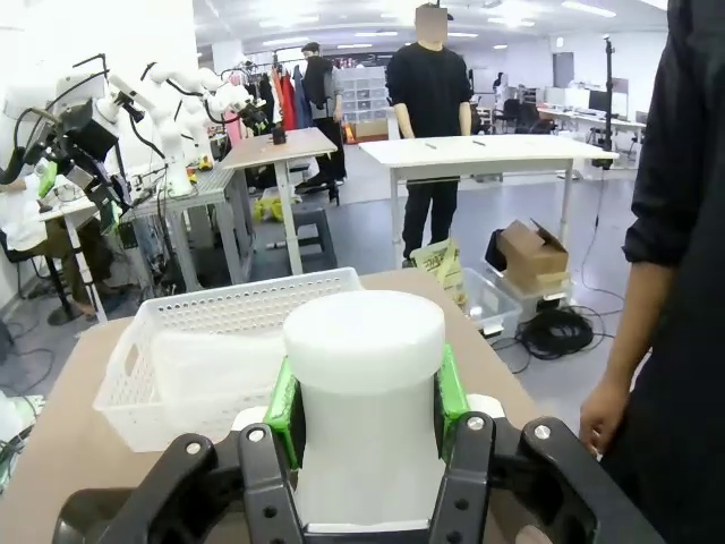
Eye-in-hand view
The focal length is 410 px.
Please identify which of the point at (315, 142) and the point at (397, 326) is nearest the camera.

the point at (397, 326)

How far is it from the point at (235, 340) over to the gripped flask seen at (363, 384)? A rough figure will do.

around 0.3 m

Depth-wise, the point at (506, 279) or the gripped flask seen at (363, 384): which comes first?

the gripped flask seen at (363, 384)

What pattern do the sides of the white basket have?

The sides are perforated with rows of small holes.

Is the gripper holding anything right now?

Yes, it's holding a white cylindrical container with a wide, rounded white top between its green pads.

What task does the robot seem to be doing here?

Picking up or moving an object at a table

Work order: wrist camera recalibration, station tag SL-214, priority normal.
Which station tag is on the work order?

SL-214

